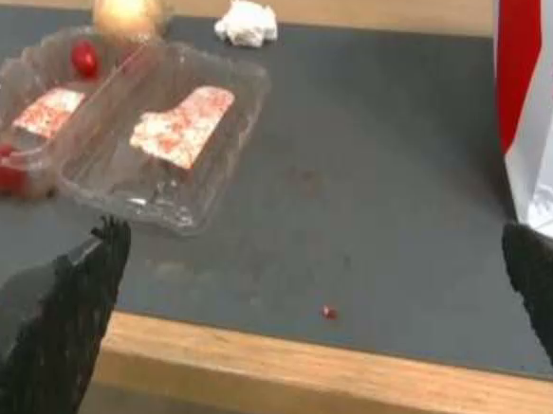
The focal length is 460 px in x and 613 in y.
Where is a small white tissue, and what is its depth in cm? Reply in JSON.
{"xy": [248, 25], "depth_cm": 51.0}
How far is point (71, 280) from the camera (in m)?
0.097
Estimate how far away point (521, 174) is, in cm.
27.3
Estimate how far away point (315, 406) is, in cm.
22.9
